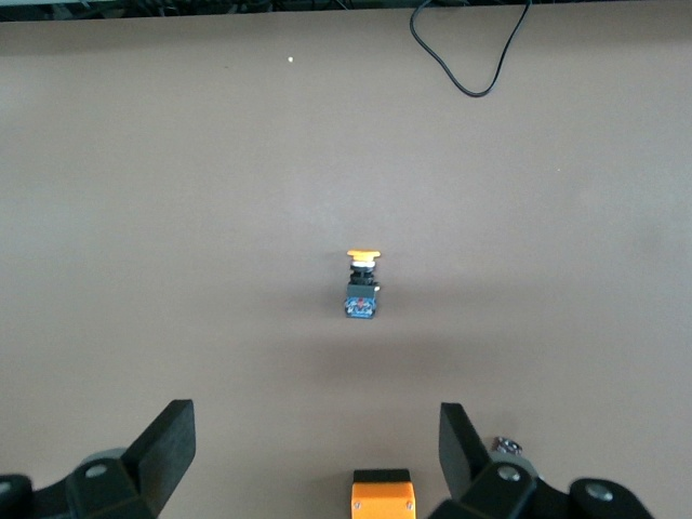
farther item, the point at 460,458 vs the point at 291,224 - the point at 291,224
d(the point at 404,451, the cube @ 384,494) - 2.5 inches
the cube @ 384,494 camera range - 18.7 inches
